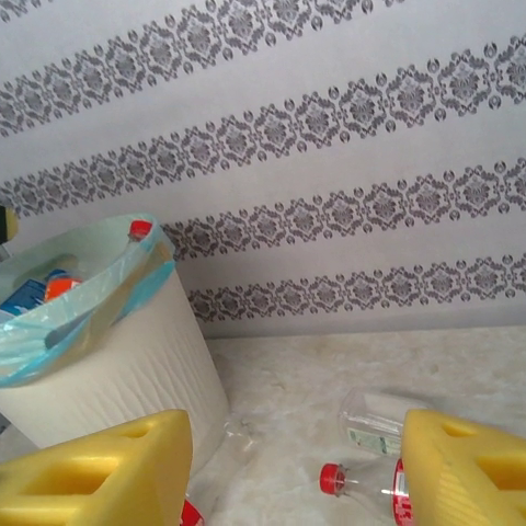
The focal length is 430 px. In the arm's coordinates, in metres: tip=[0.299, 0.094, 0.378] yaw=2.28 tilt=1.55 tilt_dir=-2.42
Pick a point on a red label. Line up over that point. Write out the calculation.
Red label: at (398, 506)
Going straight down, the gripper lands: below the picture
Offset right in the picture ~ 0.002 m
Offset up in the picture ~ 0.182 m
Picture right, in the arm's axes = (cos(yaw), sin(yaw)) = (cos(2.28), sin(2.28)) = (-0.651, 0.759)
Picture up, in the arm's axes = (-sin(yaw), cos(yaw)) = (-0.759, -0.651)
Move = offset right * picture right + offset up * picture up = 0.002 * (-0.651, 0.759) + 0.182 * (-0.759, -0.651) = (-0.139, -0.117) m
New position = tip + move = (0.299, 0.094) + (-0.139, -0.117) = (0.160, -0.023) m
Distance to move = sqrt((-0.139)**2 + (-0.117)**2) = 0.182 m
Lined up already (within 0.02 m)? 0.182 >= 0.02, so no
